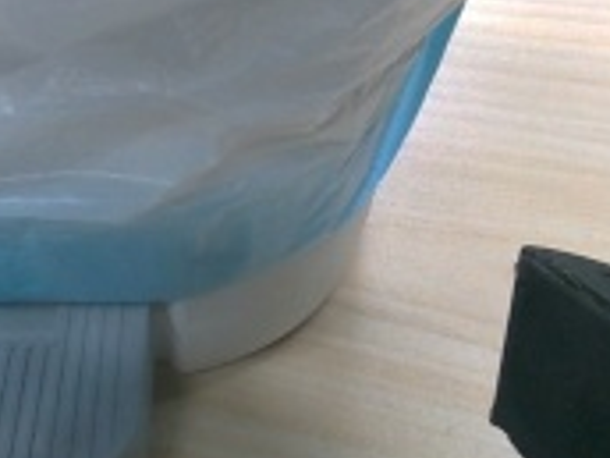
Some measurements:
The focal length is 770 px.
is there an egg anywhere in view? no, there's no egg here
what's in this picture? a close-up of a blue-rimmed, pale bin with a clear plastic liner and a grey ribbed piece at the front, on a light wood-look surface with a black object at the right.
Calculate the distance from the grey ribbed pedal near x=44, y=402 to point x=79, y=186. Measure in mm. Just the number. 42
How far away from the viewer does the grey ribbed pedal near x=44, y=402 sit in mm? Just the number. 119
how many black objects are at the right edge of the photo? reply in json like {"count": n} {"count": 1}
